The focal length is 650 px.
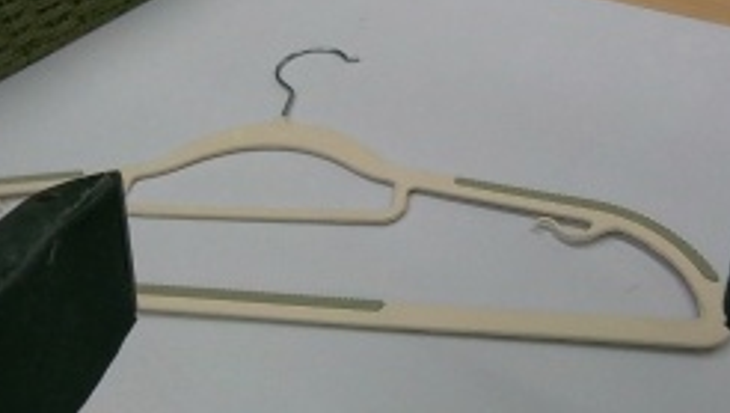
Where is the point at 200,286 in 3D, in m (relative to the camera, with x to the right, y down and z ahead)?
(-0.072, 0.035, 0.287)

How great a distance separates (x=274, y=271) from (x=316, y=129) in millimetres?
99

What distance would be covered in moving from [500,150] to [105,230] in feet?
0.885

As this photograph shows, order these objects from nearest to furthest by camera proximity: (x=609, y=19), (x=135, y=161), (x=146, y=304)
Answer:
(x=146, y=304)
(x=135, y=161)
(x=609, y=19)

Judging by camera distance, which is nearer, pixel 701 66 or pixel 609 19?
pixel 701 66

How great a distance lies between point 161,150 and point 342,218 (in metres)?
0.124

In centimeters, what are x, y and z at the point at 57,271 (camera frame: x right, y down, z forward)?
(-3.5, 0.7, 7.4)

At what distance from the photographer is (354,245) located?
296 mm

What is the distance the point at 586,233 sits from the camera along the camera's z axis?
0.283m

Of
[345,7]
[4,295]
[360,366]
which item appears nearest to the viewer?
[4,295]

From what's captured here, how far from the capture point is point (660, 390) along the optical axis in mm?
232

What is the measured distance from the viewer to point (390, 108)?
366mm

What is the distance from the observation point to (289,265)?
0.959 ft

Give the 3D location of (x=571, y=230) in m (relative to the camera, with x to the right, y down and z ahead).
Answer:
(0.091, 0.010, 0.286)

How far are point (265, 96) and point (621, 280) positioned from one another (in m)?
0.228

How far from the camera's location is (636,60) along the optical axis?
1.222ft

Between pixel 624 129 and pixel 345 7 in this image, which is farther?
pixel 345 7

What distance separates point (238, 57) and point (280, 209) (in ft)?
0.501

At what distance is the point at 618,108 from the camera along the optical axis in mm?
342

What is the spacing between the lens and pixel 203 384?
25.5 cm

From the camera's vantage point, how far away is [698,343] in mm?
239

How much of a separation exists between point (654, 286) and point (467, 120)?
0.438ft

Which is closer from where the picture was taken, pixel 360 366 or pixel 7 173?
pixel 360 366
